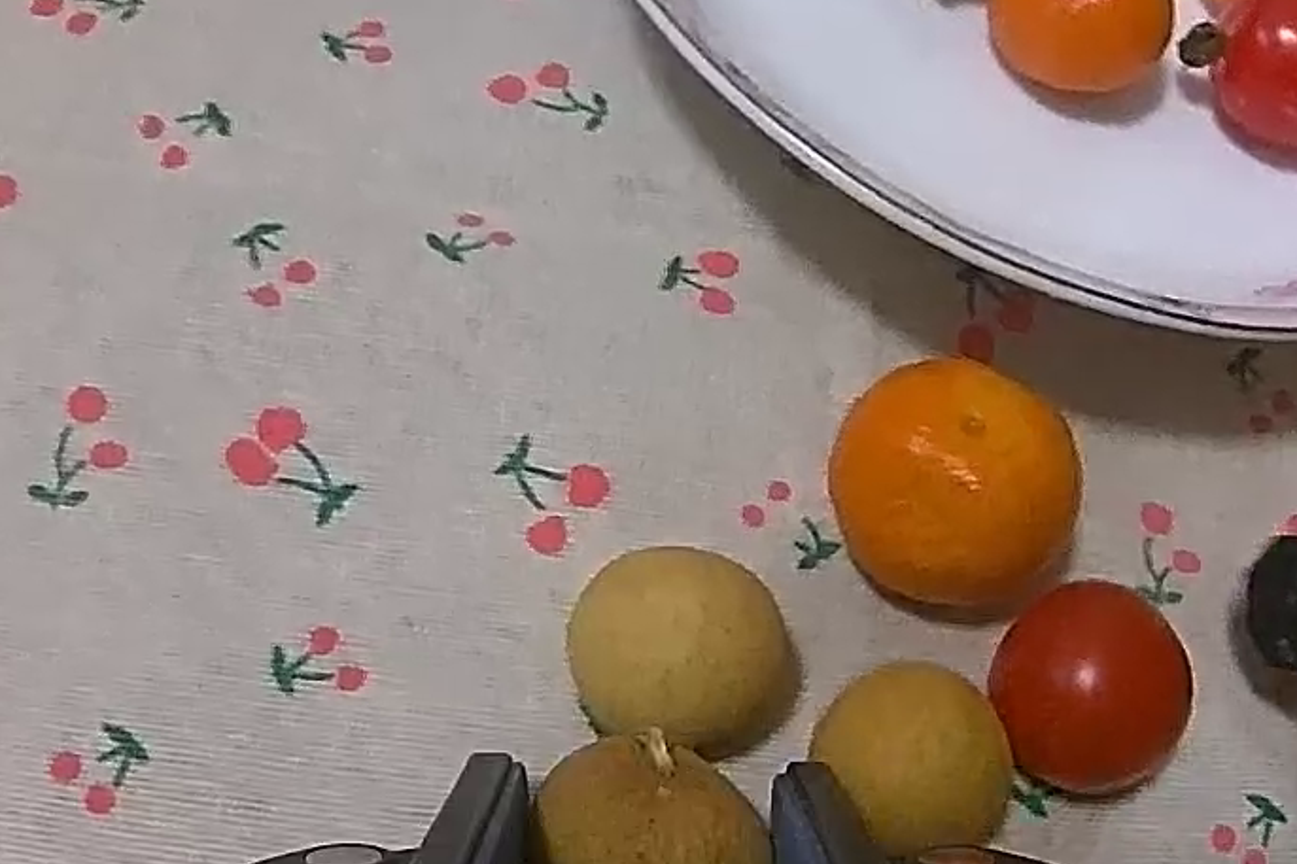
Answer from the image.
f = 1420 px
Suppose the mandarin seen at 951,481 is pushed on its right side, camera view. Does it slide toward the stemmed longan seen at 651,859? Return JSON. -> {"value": "yes"}
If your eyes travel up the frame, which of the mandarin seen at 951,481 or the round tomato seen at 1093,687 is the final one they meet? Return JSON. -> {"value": "the mandarin"}
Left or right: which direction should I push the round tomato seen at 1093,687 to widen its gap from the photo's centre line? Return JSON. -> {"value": "right"}
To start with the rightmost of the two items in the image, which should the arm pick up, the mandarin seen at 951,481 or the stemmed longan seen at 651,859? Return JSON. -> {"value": "the mandarin"}
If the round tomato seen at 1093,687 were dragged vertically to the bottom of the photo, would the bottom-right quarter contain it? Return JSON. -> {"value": "yes"}
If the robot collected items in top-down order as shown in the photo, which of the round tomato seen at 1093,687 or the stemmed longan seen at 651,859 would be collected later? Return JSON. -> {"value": "the stemmed longan"}
